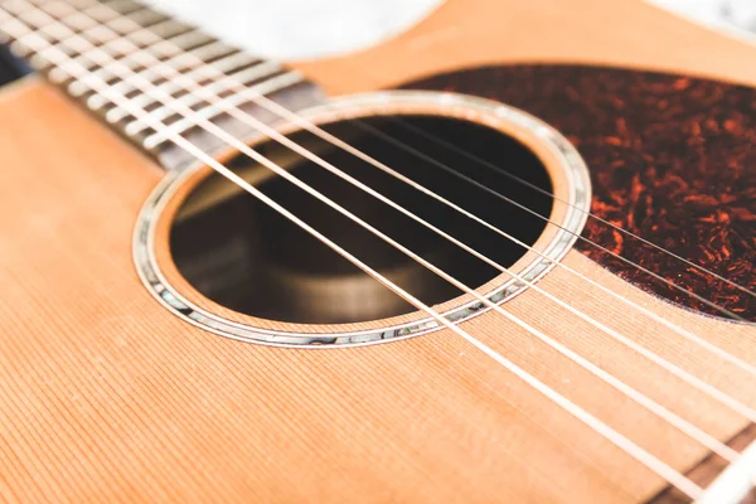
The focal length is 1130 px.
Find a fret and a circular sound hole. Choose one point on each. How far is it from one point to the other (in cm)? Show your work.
Fret: at (211, 87), depth ~ 32.5 cm
Circular sound hole: at (325, 279), depth ~ 33.3 cm
Difference in the image plane ~ 6.4 cm
Depth difference = 33.3 - 32.5 = 0.8 cm
Total distance = sqrt(difference in the image plane**2 + depth difference**2) = sqrt(6.4**2 + 0.8**2) = 6.4 cm
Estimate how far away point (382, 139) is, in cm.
32.0
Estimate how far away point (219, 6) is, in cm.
43.4
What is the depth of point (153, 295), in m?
0.265
